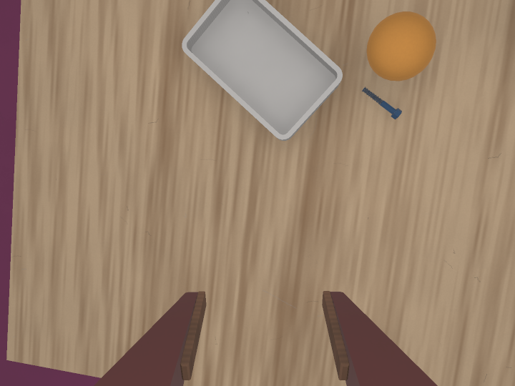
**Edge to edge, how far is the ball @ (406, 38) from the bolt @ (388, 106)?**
0.8 centimeters

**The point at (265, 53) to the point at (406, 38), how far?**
7.0 centimeters

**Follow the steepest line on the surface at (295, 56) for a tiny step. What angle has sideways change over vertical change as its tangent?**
90°

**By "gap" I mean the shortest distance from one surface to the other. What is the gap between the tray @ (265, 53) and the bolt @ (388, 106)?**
1.2 centimeters

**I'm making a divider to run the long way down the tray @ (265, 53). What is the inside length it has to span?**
7.0 centimeters

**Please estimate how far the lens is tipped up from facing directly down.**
9°

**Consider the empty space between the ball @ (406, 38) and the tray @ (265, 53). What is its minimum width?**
1.3 centimeters

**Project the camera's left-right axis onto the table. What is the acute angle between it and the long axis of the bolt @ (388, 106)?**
38°

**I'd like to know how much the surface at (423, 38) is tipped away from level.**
25°

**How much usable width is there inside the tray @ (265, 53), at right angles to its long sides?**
4.1 centimeters

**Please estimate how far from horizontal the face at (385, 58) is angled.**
50°

